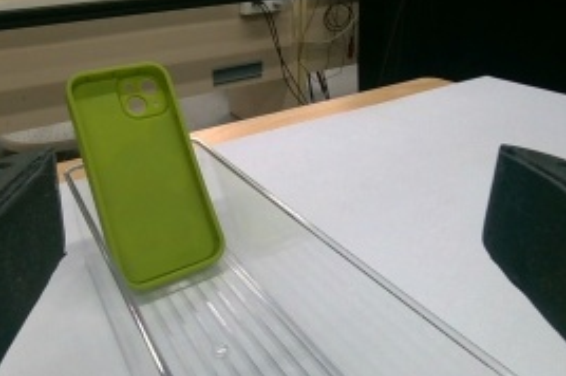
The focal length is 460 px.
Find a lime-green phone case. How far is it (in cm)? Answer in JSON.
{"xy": [163, 237], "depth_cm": 30.9}
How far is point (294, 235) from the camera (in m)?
0.24
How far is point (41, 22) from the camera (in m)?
1.05
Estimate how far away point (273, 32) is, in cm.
170.0
